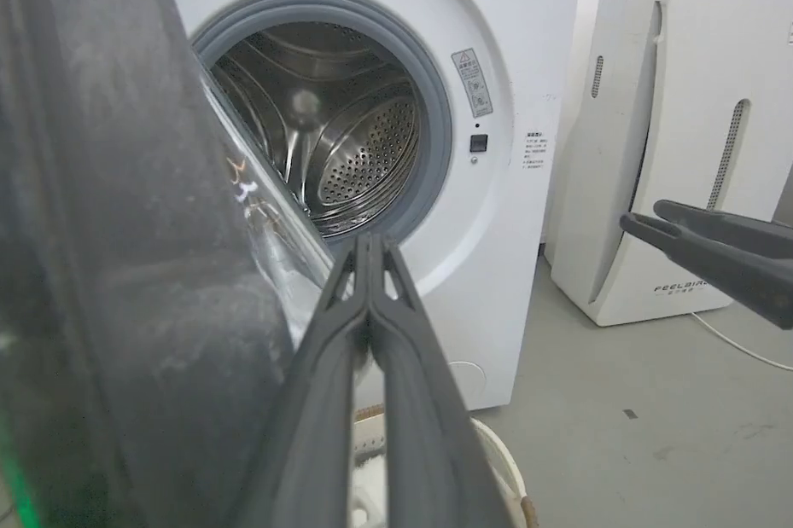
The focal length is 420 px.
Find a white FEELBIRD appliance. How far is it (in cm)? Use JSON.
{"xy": [689, 138], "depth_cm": 70.9}
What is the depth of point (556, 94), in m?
0.486
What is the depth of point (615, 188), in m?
0.799
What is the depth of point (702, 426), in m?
0.670
